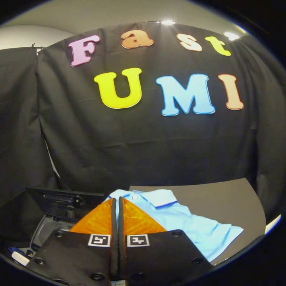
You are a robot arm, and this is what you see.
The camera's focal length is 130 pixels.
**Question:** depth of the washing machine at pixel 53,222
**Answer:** From the lens, the washing machine at pixel 53,222 is about 0.376 m away.

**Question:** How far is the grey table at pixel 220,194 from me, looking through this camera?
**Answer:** In camera coordinates, the grey table at pixel 220,194 has a depth of 0.483 m.

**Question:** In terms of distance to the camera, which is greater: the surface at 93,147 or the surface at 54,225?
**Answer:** In this photo, of the surface at 93,147 and the surface at 54,225, the more distant one is the surface at 93,147.

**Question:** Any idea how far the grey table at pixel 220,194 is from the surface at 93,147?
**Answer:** The grey table at pixel 220,194 and the surface at 93,147 are 0.916 m apart.

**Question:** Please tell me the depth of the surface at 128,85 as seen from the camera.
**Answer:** In camera coordinates, the surface at 128,85 has a depth of 0.839 m.

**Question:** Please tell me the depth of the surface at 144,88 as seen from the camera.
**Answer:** The scene depth at the surface at 144,88 is 0.849 m.

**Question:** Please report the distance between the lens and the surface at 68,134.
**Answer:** The distance between the camera and the surface at 68,134 comes out to 0.854 m.

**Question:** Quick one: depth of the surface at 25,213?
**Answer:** By my estimate, the surface at 25,213 is 0.522 m from the camera.

